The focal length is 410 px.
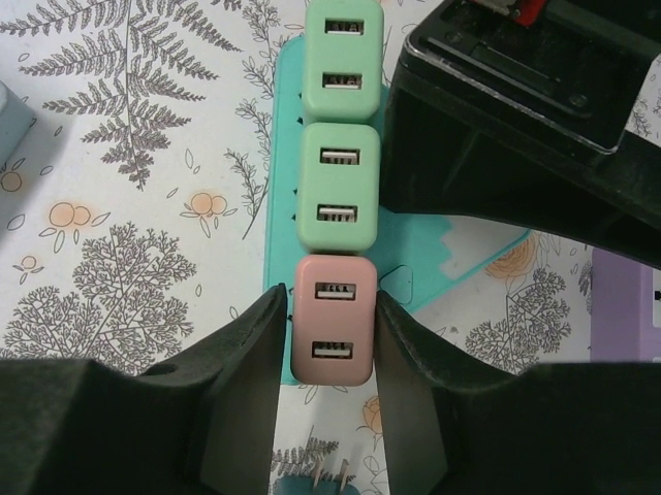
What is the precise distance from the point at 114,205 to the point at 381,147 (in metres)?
0.125

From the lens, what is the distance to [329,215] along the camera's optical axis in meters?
0.129

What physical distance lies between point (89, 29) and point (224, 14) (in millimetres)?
62

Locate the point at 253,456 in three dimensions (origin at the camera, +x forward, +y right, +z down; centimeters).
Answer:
(9.0, -1.8, 4.7)

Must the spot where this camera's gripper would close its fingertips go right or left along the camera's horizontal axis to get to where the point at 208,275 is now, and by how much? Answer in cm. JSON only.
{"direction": "left", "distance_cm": 5.7}

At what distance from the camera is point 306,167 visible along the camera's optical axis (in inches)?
5.10

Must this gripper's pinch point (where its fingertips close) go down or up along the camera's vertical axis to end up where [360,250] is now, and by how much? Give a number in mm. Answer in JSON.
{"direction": "up", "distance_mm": 18}

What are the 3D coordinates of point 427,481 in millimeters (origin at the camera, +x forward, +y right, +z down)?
(71, 17, 41)

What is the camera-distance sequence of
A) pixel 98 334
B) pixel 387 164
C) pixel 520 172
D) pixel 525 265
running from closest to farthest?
pixel 520 172, pixel 387 164, pixel 98 334, pixel 525 265

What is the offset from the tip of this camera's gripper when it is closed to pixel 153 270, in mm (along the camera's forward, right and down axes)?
(37, -81, -8)

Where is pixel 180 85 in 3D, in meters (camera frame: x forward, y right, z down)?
(0.193, -0.073, -0.077)

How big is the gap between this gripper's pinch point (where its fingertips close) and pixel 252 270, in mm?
61

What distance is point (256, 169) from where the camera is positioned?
7.86 inches

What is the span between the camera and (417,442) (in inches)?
2.68

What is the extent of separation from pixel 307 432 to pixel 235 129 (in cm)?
15.3

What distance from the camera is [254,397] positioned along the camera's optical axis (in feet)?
0.296

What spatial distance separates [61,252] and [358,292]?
138 millimetres

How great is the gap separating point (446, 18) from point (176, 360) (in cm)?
9.8

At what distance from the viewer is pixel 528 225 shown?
12.3 centimetres

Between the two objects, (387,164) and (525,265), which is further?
(525,265)

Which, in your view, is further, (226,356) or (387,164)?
(387,164)

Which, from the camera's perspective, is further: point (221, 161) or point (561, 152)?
point (221, 161)

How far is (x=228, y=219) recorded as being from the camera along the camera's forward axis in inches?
7.70

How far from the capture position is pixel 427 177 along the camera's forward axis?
0.458 feet

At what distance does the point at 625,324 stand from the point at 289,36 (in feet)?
0.777

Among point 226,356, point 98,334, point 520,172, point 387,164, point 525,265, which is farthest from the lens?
point 525,265

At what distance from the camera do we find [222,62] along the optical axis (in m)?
0.198
